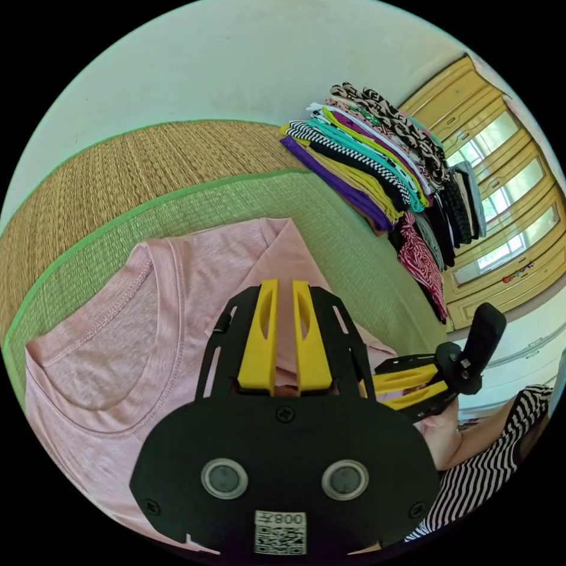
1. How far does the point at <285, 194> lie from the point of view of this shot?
Approximately 34.6 centimetres.
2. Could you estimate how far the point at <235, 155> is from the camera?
Depth: 32.5 centimetres.
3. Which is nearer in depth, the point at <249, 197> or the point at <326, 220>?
The point at <249, 197> sits closer.
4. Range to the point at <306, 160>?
Around 43.3 centimetres.
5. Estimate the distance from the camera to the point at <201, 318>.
Depth: 18.4 centimetres.
